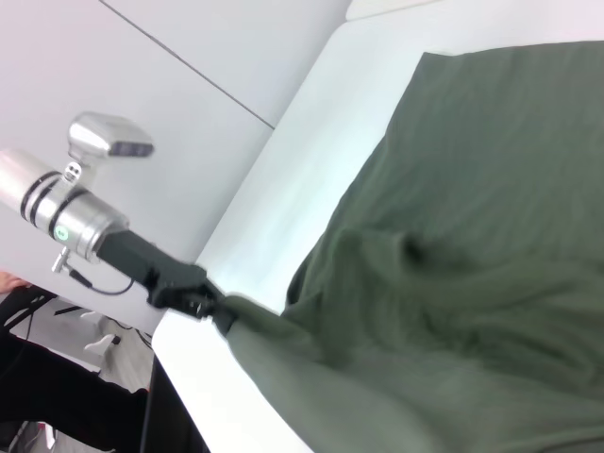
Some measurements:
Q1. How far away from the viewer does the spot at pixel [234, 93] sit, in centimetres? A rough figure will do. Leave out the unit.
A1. 91

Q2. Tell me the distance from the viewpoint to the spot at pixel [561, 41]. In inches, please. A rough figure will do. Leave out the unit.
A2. 20

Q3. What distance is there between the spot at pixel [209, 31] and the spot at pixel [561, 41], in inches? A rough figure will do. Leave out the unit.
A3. 21

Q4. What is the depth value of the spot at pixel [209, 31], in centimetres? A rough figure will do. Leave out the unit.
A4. 87

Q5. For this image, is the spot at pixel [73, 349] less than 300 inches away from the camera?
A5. Yes.

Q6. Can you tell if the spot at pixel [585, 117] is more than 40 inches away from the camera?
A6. No.

